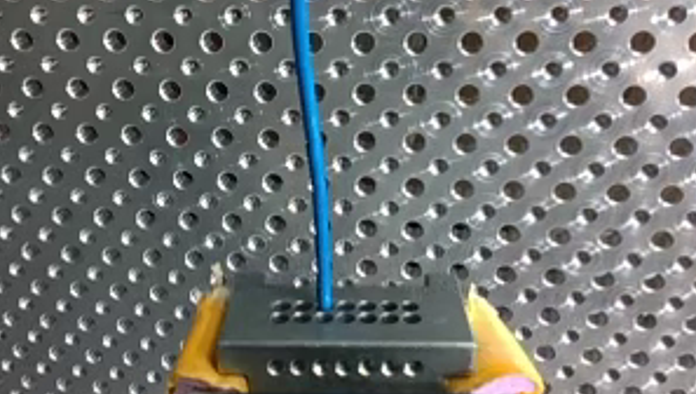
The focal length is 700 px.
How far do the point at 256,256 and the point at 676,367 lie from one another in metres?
0.19

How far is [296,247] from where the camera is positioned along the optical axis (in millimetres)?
315

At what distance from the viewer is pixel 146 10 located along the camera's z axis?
0.28 metres

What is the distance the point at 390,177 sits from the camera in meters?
0.29

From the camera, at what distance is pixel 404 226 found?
0.991ft

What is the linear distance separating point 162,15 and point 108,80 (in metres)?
0.04

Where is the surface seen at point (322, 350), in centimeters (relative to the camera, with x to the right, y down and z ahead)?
(-0.4, 2.4, 10.8)

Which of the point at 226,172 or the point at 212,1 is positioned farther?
the point at 226,172

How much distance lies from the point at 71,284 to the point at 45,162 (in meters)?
0.06

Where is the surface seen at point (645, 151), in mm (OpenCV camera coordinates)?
(114, -17, 275)

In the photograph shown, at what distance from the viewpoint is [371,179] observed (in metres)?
0.30

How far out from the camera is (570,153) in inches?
11.06

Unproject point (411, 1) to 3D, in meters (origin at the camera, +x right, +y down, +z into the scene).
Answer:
(0.023, -0.072, 0.262)

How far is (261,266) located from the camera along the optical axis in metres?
0.32

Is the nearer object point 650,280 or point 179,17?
point 179,17

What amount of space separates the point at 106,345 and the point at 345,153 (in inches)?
6.45

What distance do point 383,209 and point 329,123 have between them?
4.5 cm

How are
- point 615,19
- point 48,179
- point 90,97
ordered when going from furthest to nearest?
point 48,179 > point 90,97 > point 615,19

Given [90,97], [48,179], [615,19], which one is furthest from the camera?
[48,179]

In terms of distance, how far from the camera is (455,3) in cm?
26.1

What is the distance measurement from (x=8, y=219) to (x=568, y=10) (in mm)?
259

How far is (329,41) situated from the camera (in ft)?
0.89
